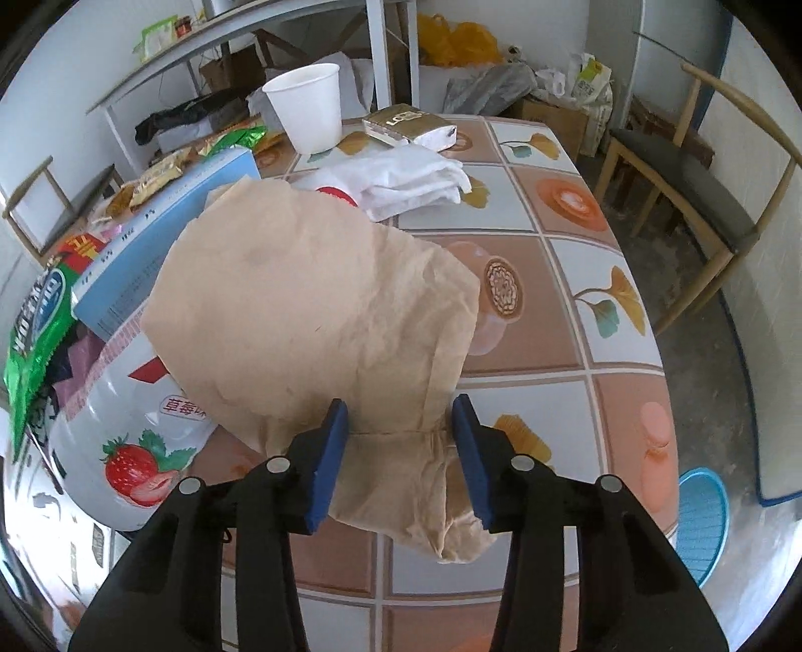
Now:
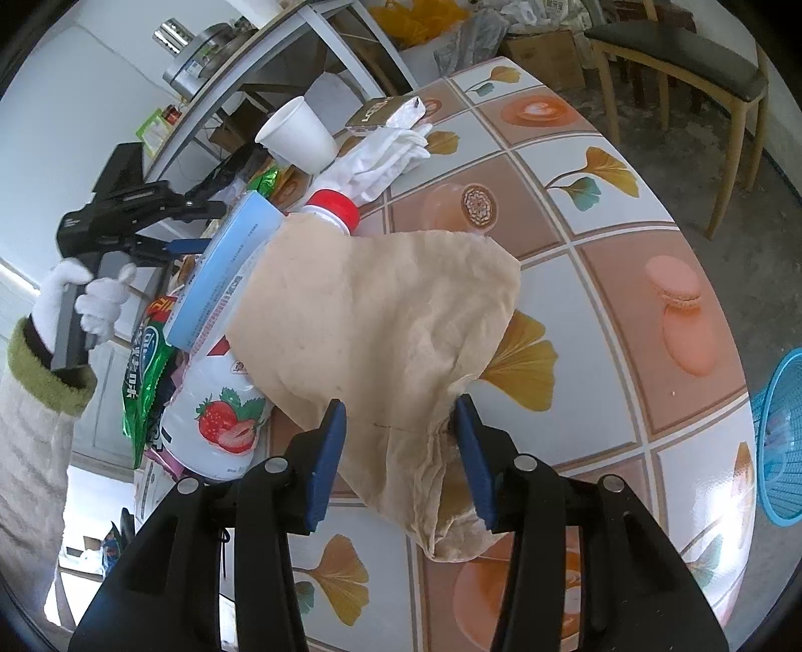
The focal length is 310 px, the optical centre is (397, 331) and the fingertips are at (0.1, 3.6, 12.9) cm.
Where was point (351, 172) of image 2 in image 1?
[371, 181]
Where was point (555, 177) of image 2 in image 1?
[583, 289]
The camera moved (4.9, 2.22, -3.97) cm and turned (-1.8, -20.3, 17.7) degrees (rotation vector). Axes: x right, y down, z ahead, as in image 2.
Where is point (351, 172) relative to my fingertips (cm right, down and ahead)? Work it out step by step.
Same point in image 1: (371, 181)
Lens distortion: noticeable, but triangulation still works here
Corrected for the turn = (371, 181) rotated by (1.8, 20.3, -17.7) degrees = (433, 166)
Shift in x = 433 - 351 = 82 px
Pixels from centre = 433 - 397 = 36 px
Depth = (focal length × move right - pixels from centre × move ahead) / shift = (310 × 4.9 - 36 × (-3.97)) / 82 = (1519 - (-142.92)) / 82 = 1661.92 / 82 = 20.3 cm
Right of the camera ≈ -3.3 cm
Down from the camera ≈ -11.7 cm
From the fingertips = (right, down, depth) - fingertips = (-3.3, -11.7, 20.3) - (0.1, 3.6, 12.9) = (-3.4, -15.3, 7.4) cm
Would the fingertips close on that exact spot? no
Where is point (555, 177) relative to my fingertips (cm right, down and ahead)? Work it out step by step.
Same point in image 1: (583, 289)
Lens distortion: noticeable, but triangulation still works here
Corrected for the turn = (583, 289) rotated by (1.8, 20.3, -17.7) degrees = (748, 167)
Shift in x = 748 - 555 = 193 px
Pixels from centre = 748 - 397 = 351 px
Depth = (focal length × move right - pixels from centre × move ahead) / shift = (310 × 4.9 - 351 × (-3.97)) / 193 = (1519 - (-1393.47)) / 193 = 2912.47 / 193 = 15.1 cm
Right of the camera ≈ 9.5 cm
Down from the camera ≈ -9.2 cm
From the fingertips = (right, down, depth) - fingertips = (9.5, -9.2, 15.1) - (0.1, 3.6, 12.9) = (9.4, -12.8, 2.2) cm
Would the fingertips close on that exact spot? no
